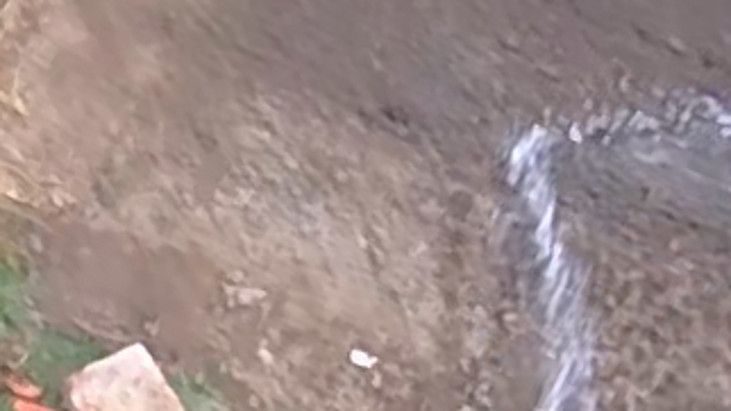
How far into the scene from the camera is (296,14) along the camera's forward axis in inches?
74.75

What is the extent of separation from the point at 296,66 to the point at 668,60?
57.3 cm

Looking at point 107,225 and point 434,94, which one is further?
point 434,94

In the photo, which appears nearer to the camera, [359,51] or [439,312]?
[439,312]

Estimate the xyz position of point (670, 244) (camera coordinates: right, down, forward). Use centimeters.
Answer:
(39.8, 5.0, 175.6)

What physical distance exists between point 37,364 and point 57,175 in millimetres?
269

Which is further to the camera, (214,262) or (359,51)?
(359,51)

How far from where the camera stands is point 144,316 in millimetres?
1628

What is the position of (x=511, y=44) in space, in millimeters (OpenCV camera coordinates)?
(218, -243, 1968)

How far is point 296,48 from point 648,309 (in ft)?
1.986

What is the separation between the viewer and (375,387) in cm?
164.0

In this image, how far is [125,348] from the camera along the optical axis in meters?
1.561

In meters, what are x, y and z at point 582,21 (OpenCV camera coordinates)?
(0.332, -0.285, 2.038)

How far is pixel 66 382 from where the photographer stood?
151.3 centimetres

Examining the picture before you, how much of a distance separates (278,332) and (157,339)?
0.154 metres

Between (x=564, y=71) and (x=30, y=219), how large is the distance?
0.829m

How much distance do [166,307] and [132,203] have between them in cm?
15.6

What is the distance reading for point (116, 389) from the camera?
1516 mm

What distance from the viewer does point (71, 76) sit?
1.752m

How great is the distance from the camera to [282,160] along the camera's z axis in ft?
5.657

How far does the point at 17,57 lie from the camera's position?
173.4 centimetres
